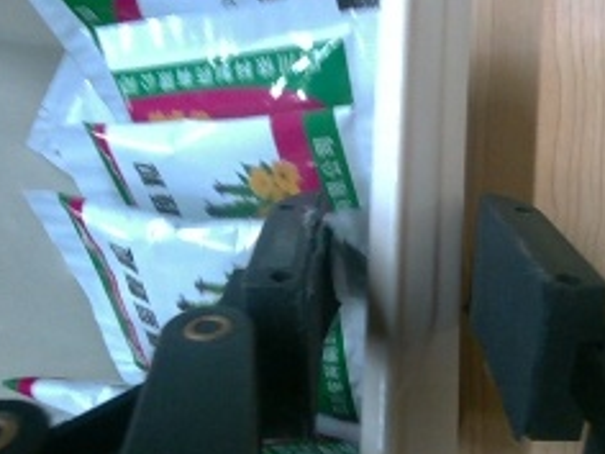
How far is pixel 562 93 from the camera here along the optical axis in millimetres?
130

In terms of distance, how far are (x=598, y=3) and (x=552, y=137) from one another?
32mm

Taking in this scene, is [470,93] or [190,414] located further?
[470,93]

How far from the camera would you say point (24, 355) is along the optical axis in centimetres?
19.5

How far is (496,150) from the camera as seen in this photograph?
147 millimetres

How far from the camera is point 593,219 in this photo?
121 millimetres

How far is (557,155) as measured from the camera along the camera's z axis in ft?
0.43

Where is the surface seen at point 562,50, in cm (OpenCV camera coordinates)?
(6.4, -4.3, 13.1)

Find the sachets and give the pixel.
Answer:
(216, 173)

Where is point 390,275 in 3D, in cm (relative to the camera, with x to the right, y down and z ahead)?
(1.4, 0.8, 9.0)

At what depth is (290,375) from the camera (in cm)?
7.9

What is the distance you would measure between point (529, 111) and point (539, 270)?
0.254 feet

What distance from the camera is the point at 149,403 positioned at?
0.06 meters

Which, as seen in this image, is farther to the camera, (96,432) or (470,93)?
(470,93)

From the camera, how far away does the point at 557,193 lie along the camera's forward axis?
130 millimetres

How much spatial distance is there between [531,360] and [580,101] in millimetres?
77

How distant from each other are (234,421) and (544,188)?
10.6cm

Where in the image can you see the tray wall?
(408, 109)
